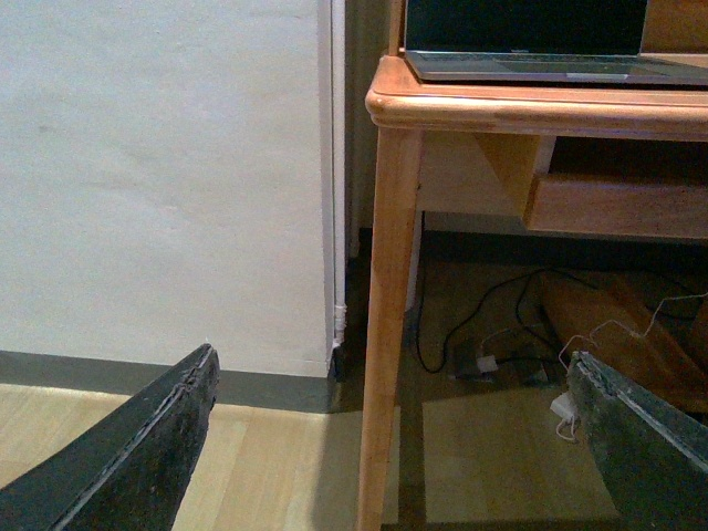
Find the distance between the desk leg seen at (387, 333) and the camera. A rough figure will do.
48 centimeters

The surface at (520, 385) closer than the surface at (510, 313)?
yep

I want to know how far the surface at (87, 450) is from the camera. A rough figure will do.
7 centimeters

